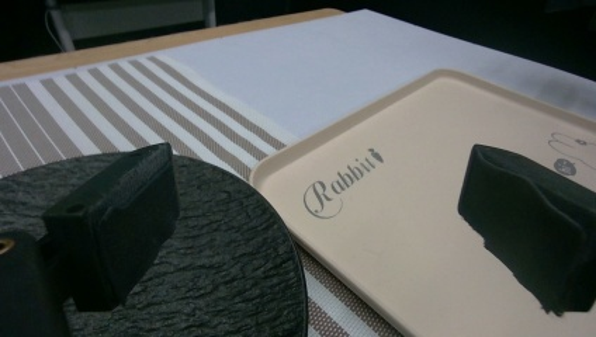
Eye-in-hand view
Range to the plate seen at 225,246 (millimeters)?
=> around 179 millimeters
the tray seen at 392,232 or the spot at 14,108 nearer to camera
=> the tray seen at 392,232
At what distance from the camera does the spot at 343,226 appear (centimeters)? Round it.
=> around 21 centimeters
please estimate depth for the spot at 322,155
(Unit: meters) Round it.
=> around 0.27 meters
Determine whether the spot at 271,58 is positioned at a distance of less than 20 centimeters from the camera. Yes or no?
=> no
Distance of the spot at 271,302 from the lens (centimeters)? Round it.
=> around 15 centimeters
